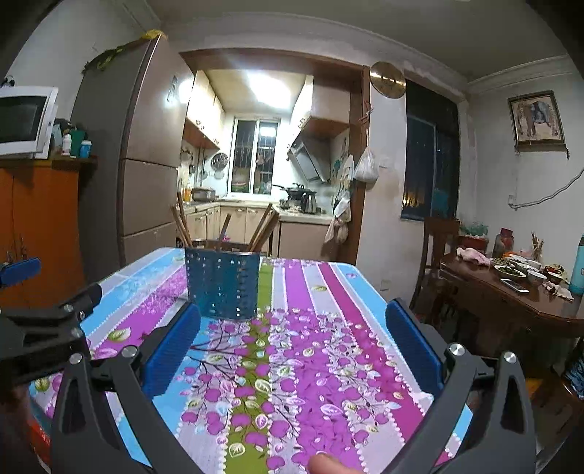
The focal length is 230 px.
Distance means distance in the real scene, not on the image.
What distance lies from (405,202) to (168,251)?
1753mm

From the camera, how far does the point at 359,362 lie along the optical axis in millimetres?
321

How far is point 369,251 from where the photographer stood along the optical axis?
168.7 cm

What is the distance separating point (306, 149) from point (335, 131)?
451 mm

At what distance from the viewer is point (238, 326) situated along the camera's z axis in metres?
0.397

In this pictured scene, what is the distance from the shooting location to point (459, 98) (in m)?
1.539

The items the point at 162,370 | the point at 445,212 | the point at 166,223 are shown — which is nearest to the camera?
the point at 162,370

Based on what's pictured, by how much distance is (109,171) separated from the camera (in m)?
0.737

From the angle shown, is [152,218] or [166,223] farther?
[166,223]

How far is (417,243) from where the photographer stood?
1760 millimetres

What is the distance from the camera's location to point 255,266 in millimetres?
408

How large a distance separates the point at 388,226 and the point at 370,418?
1646 millimetres

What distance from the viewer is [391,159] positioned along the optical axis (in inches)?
61.62

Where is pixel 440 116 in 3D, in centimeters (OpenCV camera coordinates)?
(148.6, -126.9, 164.8)

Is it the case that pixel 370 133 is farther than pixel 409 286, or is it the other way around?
pixel 409 286

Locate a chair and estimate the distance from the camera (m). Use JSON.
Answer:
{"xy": [438, 248], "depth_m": 1.723}

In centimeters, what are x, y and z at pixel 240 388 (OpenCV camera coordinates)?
(-7.2, 20.0, 24.9)

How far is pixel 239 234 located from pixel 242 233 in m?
0.037
